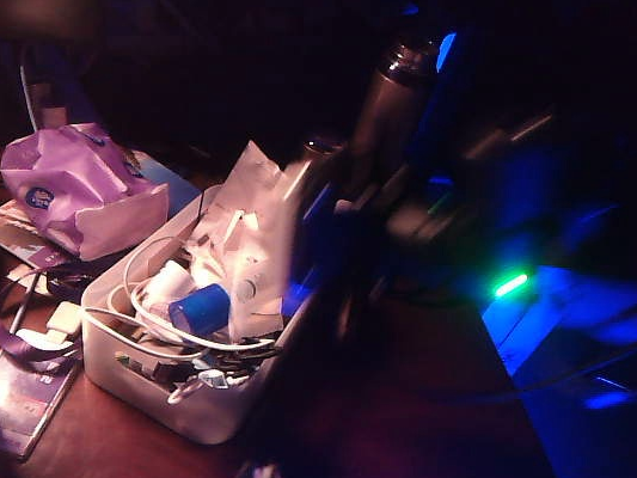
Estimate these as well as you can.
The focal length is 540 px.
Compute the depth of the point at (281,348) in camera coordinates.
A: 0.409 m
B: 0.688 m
A

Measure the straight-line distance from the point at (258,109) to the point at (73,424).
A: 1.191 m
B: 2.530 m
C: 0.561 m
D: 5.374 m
C

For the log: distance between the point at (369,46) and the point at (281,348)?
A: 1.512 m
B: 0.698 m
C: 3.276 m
B

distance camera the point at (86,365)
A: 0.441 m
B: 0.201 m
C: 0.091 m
A

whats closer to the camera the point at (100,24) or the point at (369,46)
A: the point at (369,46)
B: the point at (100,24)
B

